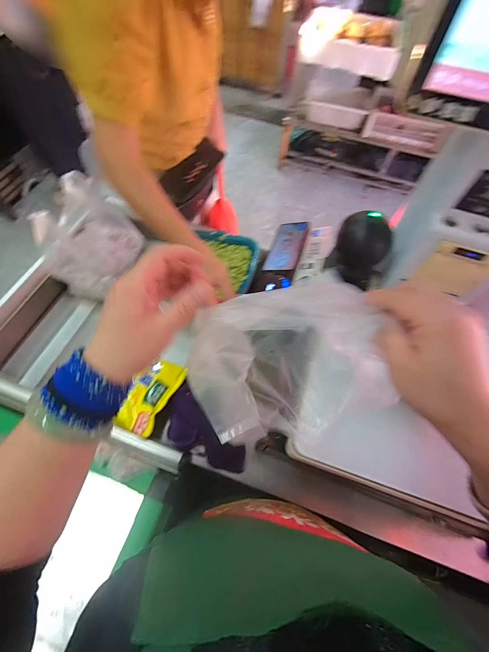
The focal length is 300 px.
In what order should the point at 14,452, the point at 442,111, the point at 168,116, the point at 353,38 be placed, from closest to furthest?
1. the point at 14,452
2. the point at 442,111
3. the point at 168,116
4. the point at 353,38

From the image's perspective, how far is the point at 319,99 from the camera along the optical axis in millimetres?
2018

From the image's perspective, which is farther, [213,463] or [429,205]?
[213,463]

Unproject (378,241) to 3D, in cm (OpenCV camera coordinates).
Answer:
(22.4, -14.2, 49.9)

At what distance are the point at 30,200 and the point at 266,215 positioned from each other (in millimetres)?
1689

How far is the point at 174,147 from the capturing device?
2.391 feet

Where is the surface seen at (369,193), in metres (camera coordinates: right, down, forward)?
(0.970, -1.029, 2.312)

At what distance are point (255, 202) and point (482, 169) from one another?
6.586 feet

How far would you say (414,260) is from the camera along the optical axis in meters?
0.485

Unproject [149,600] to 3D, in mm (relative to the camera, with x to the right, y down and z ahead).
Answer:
(-58, 168, 182)

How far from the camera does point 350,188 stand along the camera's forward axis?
2374 mm

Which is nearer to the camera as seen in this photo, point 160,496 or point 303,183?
point 160,496

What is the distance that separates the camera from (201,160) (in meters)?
0.774

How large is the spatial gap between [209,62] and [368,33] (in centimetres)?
173.7

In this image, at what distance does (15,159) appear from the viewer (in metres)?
1.940

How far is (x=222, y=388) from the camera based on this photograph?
29.6 cm

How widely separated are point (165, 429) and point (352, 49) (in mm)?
2394

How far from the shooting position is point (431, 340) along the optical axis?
19.9 centimetres

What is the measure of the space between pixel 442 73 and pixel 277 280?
1.315ft

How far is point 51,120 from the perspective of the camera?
145.7 cm

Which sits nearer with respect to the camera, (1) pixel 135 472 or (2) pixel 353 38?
(1) pixel 135 472

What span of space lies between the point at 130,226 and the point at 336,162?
7.435 feet

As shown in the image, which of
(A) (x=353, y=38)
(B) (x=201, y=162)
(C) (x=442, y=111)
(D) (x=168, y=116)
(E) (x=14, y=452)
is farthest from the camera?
(A) (x=353, y=38)
